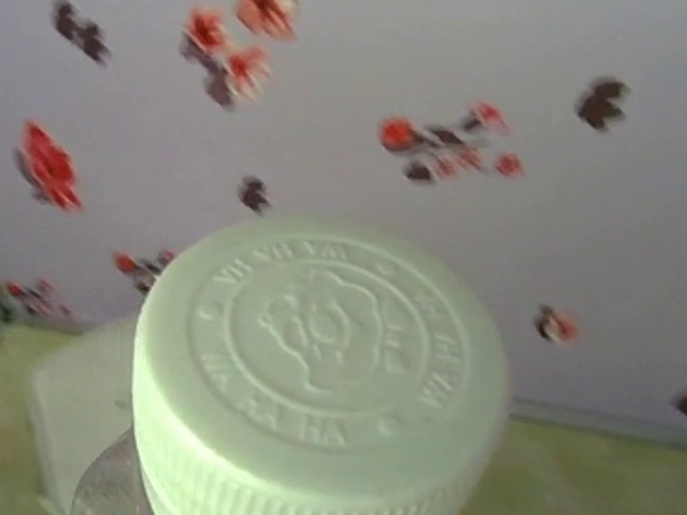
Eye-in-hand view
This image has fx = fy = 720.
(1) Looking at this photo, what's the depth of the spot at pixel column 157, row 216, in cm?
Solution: 79.7 cm
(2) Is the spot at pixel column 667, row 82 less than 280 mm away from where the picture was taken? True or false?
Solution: False
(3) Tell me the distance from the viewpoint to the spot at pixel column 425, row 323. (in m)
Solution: 0.071 m
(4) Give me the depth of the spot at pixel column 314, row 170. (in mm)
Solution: 685 mm
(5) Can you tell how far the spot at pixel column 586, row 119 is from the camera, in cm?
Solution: 57.2 cm
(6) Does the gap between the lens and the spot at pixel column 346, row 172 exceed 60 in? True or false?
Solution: False
